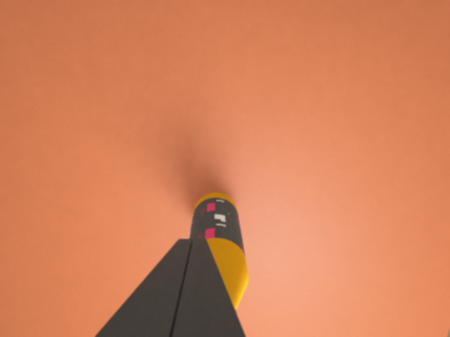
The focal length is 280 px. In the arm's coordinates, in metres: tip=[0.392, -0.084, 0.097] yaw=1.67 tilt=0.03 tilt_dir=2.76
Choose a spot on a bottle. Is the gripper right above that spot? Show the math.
Bottle: pixel (223, 240)
Where the gripper would land: (206, 149)
Error right in the image ~ 0.017 m
Error up in the image ~ -0.054 m
Image right, in the arm's axes = (cos(yaw), sin(yaw)) = (cos(1.67), sin(1.67)) = (-0.099, 0.995)
Image up, in the arm's axes = (-sin(yaw), cos(yaw)) = (-0.995, -0.099)
Move = error right * image right + error up * image up = 0.017 * (-0.099, 0.995) + (-0.054) * (-0.995, -0.099) = (0.052, 0.022) m
Target = tip + move = (0.392, -0.084) + (0.052, 0.022) = (0.444, -0.062) m
Distance to move = sqrt(0.052**2 + 0.022**2) = 0.056 m
Lined up (within 0.02 m)? 0.056 >= 0.02, so no
